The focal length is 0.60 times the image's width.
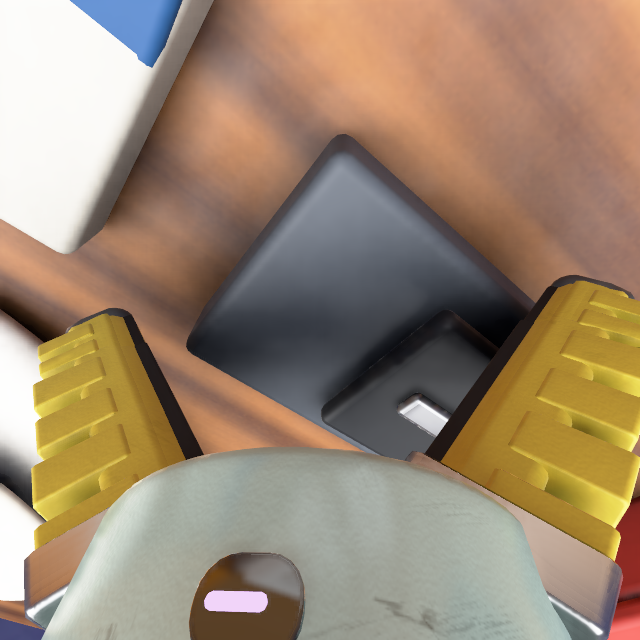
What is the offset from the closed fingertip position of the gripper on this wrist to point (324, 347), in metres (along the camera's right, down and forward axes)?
(-0.002, 0.004, 0.003)

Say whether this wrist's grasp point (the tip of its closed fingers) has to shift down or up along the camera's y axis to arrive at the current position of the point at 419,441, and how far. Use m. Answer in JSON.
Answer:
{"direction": "down", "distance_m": 0.036}

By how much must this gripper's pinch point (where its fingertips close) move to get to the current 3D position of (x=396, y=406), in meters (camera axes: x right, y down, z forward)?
(0.020, 0.022, 0.004)

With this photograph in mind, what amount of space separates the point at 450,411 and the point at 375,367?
2.8 cm

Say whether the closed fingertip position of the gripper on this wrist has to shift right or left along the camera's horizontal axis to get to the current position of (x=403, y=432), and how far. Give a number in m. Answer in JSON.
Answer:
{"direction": "right", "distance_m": 0.024}

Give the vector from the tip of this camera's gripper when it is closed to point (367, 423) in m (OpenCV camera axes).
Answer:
(0.012, 0.029, 0.009)

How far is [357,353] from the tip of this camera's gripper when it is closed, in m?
0.011

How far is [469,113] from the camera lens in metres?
0.105

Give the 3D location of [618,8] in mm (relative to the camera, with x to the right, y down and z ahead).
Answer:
(69, -72, 91)

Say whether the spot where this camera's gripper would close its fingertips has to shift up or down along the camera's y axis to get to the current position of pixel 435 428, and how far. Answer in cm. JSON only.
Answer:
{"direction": "down", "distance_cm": 2.9}

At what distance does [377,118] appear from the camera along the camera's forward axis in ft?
0.351

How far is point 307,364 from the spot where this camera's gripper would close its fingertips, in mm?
15

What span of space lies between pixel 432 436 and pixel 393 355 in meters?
0.035

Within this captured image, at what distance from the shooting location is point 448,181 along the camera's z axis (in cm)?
11.6

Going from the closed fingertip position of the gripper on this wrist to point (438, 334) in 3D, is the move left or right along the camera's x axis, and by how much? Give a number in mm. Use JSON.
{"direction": "right", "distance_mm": 28}

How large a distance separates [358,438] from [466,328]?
0.053 m

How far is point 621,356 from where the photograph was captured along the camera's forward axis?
74 mm

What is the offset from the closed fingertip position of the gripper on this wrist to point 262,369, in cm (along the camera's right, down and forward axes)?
(-2.2, 1.2, 1.0)

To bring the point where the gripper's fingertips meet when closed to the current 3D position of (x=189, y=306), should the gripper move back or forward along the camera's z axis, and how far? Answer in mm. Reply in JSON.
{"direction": "forward", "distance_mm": 29}

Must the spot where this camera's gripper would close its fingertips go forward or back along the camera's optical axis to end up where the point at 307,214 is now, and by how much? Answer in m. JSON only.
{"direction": "back", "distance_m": 0.021}
